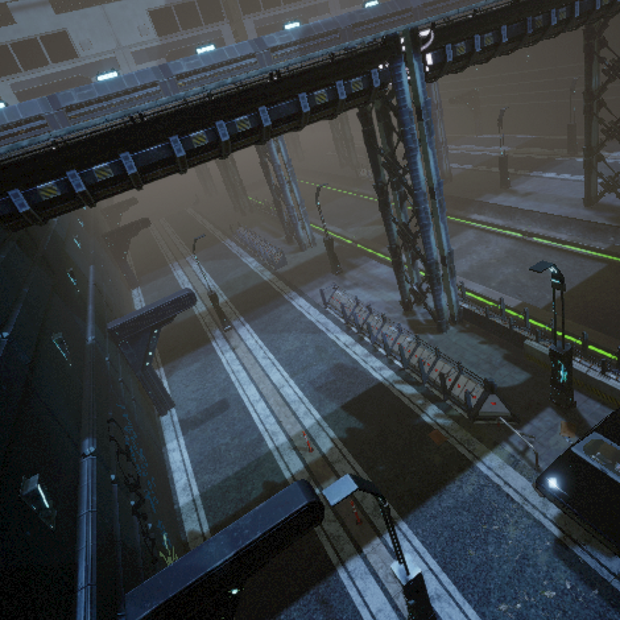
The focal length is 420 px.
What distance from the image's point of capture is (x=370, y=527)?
1263cm

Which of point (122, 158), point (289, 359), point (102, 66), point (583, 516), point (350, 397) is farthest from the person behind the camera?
point (102, 66)

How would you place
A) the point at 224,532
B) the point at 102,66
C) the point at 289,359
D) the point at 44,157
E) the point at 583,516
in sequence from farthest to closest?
the point at 102,66 > the point at 289,359 > the point at 44,157 > the point at 583,516 > the point at 224,532

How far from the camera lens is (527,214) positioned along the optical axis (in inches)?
1043

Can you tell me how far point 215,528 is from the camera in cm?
1421

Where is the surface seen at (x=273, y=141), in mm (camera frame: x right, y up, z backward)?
(-2503, 11824, -28723)

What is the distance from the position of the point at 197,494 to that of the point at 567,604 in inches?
445

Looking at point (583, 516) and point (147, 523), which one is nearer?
point (583, 516)

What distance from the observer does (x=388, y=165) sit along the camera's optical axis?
53.5 ft

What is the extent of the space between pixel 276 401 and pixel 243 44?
68.4 ft

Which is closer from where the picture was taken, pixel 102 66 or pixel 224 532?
pixel 224 532

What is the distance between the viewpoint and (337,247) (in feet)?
98.9

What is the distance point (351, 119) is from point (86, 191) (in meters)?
63.7

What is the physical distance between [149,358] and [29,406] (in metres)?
10.7

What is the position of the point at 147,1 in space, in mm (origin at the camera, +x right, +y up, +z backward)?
(-16634, 31587, -41345)

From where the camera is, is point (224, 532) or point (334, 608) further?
point (334, 608)

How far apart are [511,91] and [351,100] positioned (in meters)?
34.8

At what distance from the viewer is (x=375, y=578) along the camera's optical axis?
37.9 ft

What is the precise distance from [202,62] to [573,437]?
25406 mm

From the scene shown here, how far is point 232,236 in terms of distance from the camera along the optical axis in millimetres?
39111

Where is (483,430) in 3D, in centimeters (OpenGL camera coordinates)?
(574, -392, -1408)

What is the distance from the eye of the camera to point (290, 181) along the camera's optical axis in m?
28.8

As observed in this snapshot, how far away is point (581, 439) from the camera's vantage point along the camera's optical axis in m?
10.5
